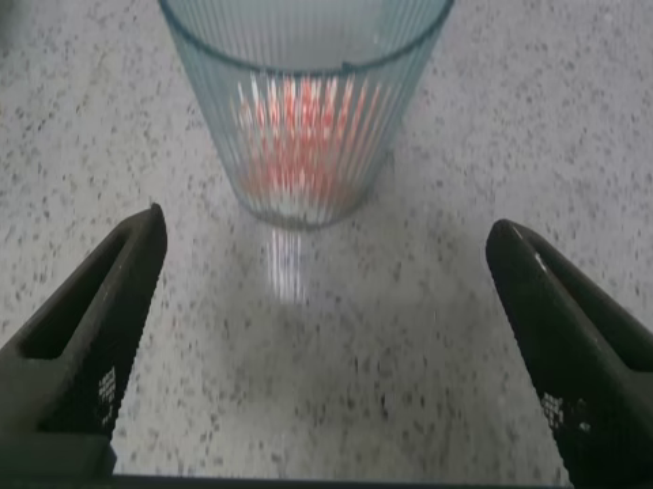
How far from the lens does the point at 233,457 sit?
16.8 centimetres

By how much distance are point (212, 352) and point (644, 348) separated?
0.482 feet

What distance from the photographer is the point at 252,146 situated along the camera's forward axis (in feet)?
0.463

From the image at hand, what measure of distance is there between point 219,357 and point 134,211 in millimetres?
83

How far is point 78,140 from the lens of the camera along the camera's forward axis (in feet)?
0.717

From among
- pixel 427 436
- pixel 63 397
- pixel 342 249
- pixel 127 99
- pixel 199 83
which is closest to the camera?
pixel 63 397

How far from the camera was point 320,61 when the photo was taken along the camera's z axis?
9.45 inches

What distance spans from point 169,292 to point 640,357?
166mm

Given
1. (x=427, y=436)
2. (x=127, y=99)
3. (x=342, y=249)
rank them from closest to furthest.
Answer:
(x=427, y=436) < (x=342, y=249) < (x=127, y=99)

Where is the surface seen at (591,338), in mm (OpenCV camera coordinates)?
(49, 18, 86)

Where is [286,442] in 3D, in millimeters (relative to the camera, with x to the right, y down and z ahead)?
(-16, 78, 172)

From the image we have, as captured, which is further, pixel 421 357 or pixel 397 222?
pixel 397 222

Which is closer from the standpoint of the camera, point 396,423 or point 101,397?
point 101,397

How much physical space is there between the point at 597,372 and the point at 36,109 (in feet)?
0.875

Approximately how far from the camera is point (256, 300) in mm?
193

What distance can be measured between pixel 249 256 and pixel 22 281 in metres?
0.104

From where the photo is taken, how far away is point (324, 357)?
186mm

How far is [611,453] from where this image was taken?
0.257 feet

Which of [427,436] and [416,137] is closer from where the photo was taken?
[427,436]

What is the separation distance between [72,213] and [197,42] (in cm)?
13.5

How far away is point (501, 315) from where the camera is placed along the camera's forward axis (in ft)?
0.654

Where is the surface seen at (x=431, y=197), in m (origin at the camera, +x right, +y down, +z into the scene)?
(0.051, -0.023, 0.220)

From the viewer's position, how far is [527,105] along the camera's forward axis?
246 millimetres
